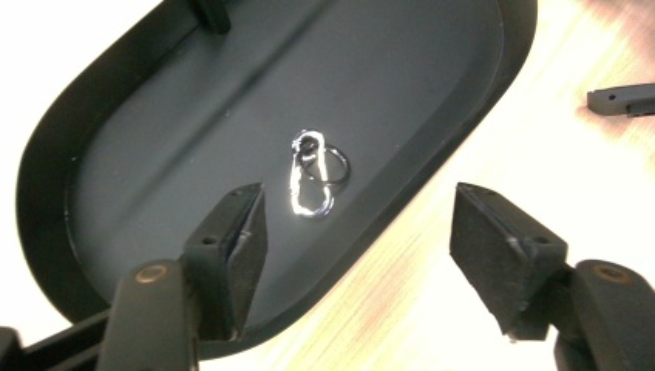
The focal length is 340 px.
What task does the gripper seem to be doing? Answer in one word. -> Grasping
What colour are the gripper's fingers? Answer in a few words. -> Black or dark grey
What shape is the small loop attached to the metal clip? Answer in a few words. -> A round ring
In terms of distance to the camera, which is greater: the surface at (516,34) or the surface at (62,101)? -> surface at (516,34)
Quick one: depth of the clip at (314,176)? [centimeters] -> 18.8
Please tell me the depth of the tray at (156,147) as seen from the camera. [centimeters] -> 18.3
